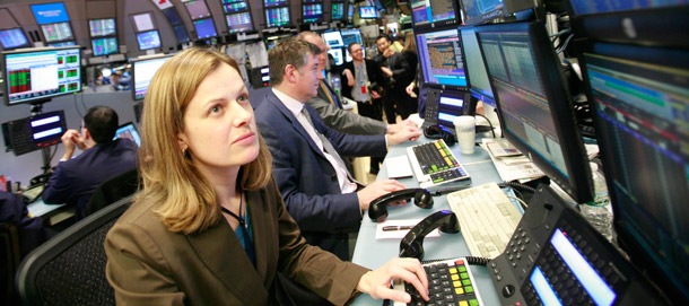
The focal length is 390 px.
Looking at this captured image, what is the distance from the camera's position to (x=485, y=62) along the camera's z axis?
129 centimetres

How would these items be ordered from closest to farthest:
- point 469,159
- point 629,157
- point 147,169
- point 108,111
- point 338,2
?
point 629,157 < point 147,169 < point 469,159 < point 108,111 < point 338,2

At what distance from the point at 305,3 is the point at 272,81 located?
5.12 m

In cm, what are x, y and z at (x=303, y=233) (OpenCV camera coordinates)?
(-18, 35, 171)

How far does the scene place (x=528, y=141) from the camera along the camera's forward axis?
45.1 inches

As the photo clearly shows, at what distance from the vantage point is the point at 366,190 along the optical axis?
146 cm

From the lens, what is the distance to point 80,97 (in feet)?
11.5

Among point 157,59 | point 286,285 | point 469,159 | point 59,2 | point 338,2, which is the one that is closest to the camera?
point 286,285

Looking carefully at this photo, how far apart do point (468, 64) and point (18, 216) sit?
7.95ft

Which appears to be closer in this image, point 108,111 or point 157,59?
point 108,111

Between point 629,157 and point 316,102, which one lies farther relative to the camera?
point 316,102

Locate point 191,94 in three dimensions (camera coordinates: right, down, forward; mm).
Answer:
(-367, -141, 927)

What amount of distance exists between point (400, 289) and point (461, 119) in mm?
1019

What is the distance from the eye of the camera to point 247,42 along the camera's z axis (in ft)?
18.8

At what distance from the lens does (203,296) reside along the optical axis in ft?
3.06

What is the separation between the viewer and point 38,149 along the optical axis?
2818 millimetres

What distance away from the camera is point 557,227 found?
0.72 m

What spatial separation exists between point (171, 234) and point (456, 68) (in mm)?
1640

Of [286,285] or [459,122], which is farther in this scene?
[459,122]

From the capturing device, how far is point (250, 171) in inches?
45.9

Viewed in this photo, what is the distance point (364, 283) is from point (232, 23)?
6379 mm

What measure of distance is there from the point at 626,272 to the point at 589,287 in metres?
0.07

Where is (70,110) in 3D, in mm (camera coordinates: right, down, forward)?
(-2463, -386, 3475)
